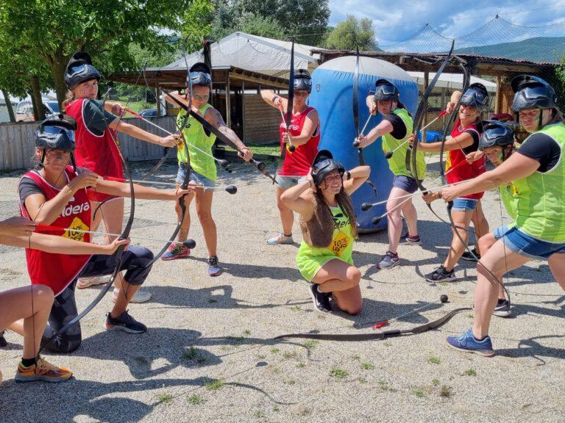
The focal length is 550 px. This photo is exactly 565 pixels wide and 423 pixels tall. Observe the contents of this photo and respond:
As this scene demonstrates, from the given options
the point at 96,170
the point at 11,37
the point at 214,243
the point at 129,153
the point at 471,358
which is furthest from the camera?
the point at 129,153

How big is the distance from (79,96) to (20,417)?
269cm

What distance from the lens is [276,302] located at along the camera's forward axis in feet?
16.0

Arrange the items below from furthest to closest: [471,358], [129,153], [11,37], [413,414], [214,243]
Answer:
[129,153] → [11,37] → [214,243] → [471,358] → [413,414]

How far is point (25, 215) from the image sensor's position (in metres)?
3.62

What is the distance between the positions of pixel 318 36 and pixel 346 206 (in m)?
43.5

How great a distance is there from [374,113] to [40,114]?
13479 mm

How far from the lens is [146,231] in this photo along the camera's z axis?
24.3 ft

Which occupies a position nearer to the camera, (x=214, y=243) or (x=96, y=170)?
(x=96, y=170)

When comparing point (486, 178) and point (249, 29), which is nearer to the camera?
point (486, 178)

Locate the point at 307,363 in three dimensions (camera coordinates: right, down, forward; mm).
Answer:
(173, 1035, 3733)

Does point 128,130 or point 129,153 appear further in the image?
point 129,153

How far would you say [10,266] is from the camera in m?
5.81

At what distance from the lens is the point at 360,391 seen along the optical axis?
336 cm

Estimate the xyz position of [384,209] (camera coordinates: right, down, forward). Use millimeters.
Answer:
(1309, -24, 7023)

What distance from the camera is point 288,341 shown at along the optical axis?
4078 mm

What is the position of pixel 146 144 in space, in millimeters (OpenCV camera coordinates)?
(-3973, -1961, 16007)

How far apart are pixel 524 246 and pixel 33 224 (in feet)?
9.96

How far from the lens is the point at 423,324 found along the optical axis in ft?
14.2

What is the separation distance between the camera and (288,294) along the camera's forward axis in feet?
16.6

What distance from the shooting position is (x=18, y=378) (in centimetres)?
341

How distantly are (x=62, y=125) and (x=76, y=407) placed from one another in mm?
1780

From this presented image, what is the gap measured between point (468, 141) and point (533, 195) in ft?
5.46
